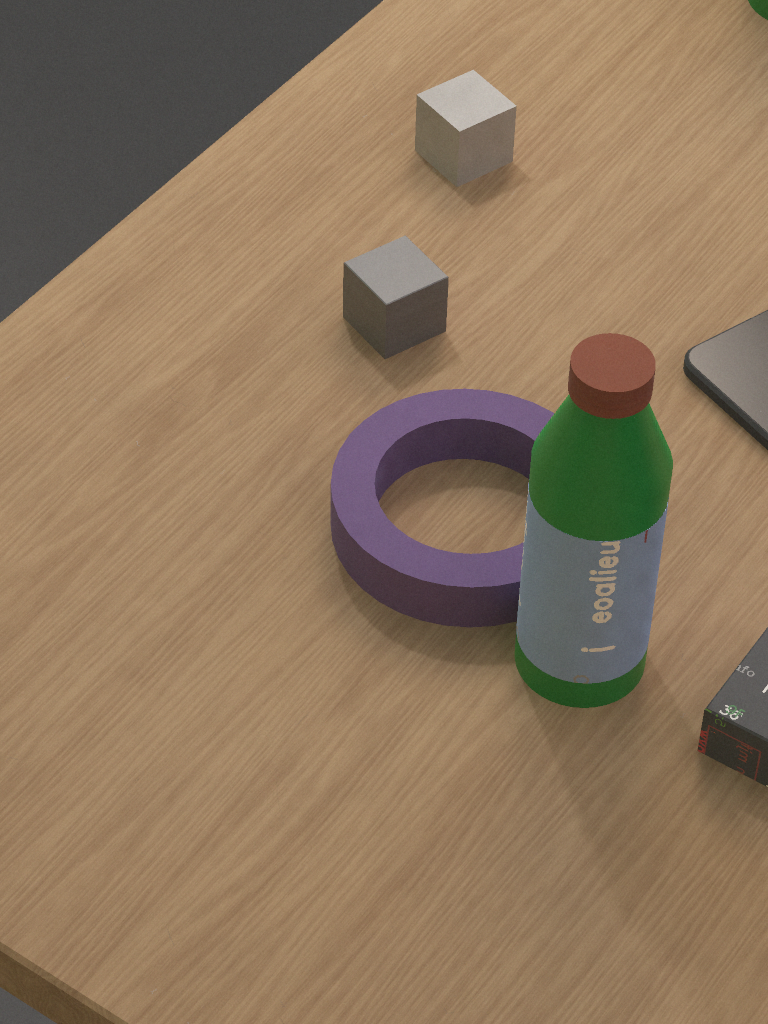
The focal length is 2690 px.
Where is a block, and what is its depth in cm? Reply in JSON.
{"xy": [465, 128], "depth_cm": 123.3}
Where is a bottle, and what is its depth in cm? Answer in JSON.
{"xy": [594, 530], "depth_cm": 96.9}
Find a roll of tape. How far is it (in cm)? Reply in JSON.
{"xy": [403, 450], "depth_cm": 111.5}
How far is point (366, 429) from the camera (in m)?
1.111
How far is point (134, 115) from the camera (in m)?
2.382
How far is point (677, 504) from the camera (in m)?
1.118
